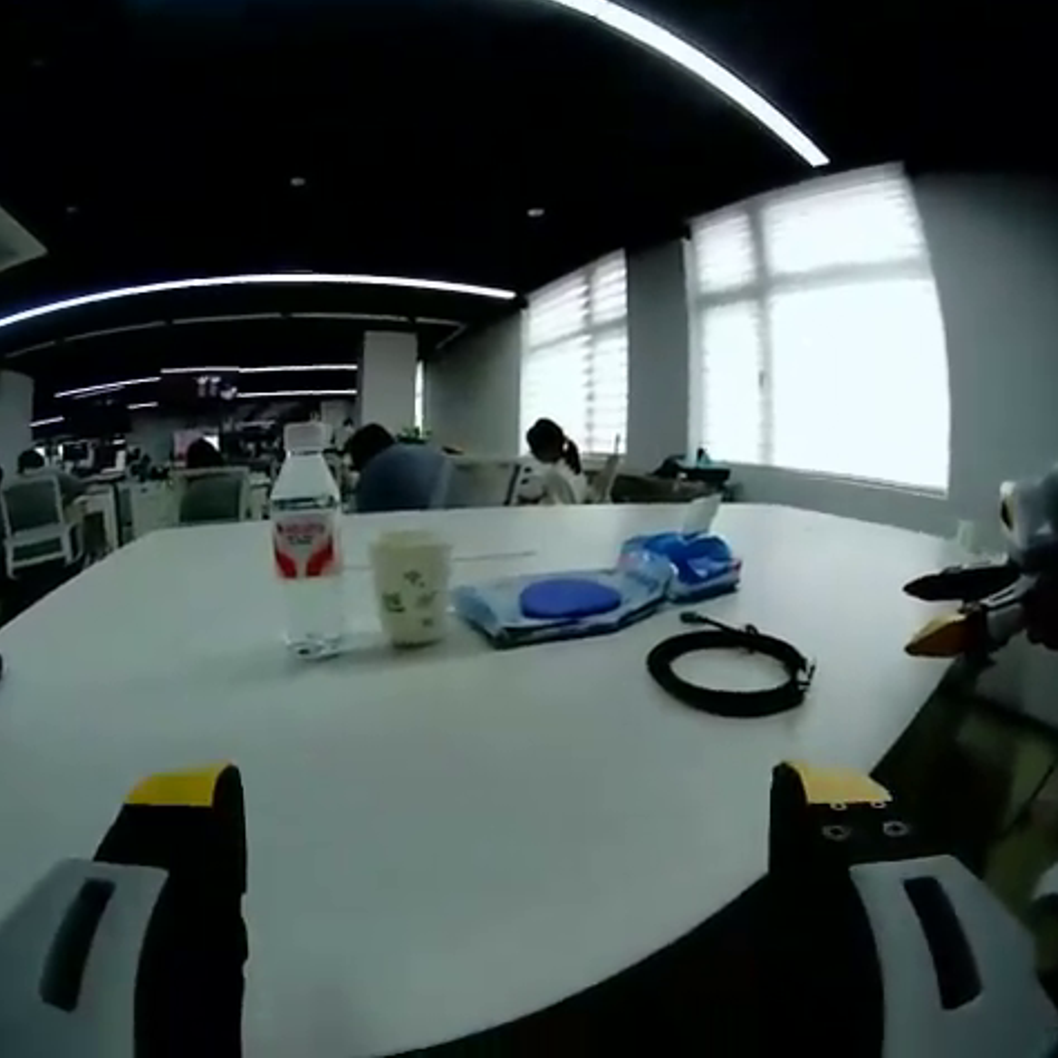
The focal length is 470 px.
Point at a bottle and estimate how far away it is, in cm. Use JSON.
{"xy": [306, 510], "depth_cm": 31.3}
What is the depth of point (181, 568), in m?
0.610
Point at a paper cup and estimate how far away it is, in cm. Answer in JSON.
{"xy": [409, 561], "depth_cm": 34.9}
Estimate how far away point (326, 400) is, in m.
5.536
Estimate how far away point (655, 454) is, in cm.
326.8
